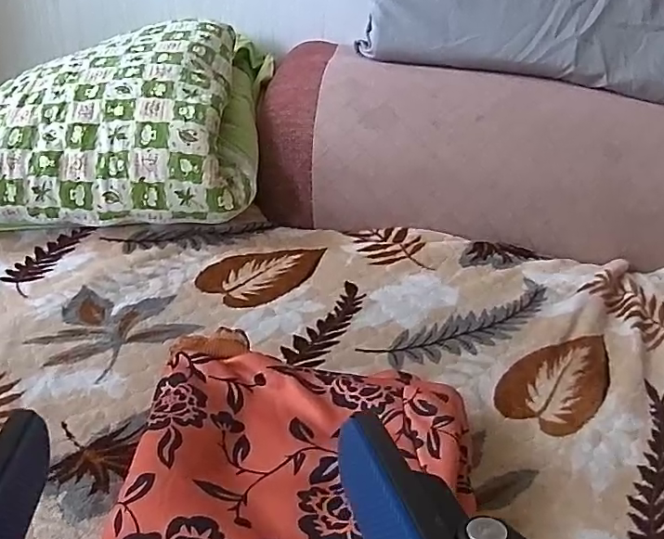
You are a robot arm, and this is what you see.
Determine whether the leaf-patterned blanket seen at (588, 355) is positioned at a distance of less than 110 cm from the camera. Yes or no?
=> Yes
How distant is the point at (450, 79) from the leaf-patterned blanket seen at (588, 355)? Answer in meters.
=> Approx. 0.447 m
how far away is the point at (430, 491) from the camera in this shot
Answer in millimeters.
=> Approx. 105 mm
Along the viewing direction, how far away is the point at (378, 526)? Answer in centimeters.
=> Approx. 10.7 cm
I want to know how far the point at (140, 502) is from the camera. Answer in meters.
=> Approx. 0.330 m
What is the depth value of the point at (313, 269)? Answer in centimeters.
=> Approx. 69.4 cm
